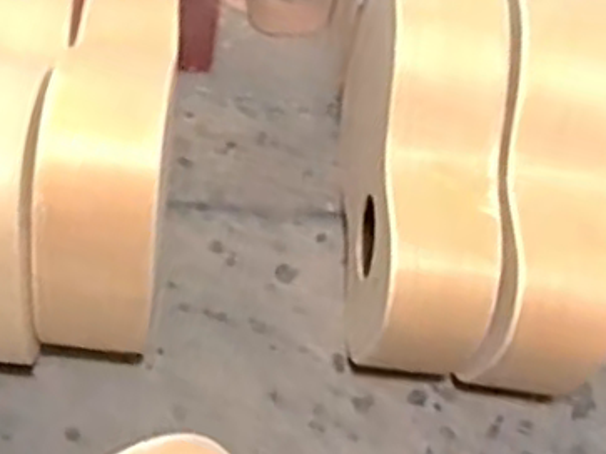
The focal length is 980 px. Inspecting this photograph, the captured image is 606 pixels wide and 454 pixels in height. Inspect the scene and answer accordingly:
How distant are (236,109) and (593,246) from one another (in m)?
0.324

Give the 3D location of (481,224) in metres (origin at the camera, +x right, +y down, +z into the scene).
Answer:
(0.105, -0.003, 0.613)

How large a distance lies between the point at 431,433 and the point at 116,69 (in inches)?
12.84

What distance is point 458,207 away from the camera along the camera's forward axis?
616 millimetres

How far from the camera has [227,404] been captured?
687 mm

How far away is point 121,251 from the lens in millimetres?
563

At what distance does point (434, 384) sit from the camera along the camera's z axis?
0.722m

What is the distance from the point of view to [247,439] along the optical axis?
2.226 feet

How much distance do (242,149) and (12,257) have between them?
28.6 cm

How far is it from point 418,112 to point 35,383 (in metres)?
0.315

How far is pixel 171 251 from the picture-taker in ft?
2.408

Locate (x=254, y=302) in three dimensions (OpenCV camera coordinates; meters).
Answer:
(-0.037, 0.055, 0.727)

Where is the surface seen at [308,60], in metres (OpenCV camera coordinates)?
(0.003, -0.145, 0.857)

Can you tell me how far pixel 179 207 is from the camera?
75.7 cm

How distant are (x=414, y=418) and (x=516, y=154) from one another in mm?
200

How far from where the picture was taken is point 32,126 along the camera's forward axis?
53.4cm

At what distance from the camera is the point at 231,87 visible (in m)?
0.835
